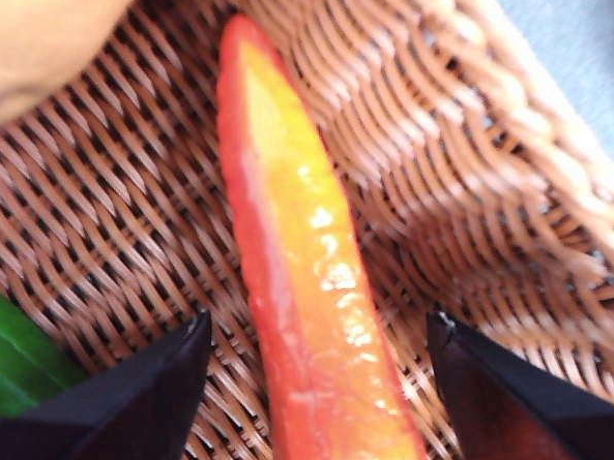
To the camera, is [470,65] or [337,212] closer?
[470,65]

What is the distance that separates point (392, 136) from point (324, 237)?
0.103 feet

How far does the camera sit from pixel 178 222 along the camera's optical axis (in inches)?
5.62

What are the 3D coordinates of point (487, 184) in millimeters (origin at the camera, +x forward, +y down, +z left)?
(106, -10, -41)

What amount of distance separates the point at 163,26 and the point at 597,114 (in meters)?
0.142

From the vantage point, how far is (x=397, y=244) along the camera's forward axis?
142 millimetres

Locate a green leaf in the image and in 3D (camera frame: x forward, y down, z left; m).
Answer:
[15, 355], at (0.116, 0.030, 0.070)

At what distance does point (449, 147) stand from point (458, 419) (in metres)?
0.060

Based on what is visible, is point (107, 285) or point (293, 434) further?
point (107, 285)

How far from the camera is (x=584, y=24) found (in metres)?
0.155

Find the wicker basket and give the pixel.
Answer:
(500, 188)

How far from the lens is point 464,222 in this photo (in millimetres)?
118

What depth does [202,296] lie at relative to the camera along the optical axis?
144 millimetres

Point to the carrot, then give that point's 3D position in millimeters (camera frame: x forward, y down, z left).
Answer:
[302, 292], at (111, 15, 1)

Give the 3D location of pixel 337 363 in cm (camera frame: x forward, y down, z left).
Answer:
(10.2, 2.9, -0.7)

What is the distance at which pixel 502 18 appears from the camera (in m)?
0.093

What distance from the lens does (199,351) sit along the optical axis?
3.92 inches

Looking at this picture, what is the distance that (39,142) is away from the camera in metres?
0.141

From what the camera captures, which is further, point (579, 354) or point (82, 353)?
point (82, 353)
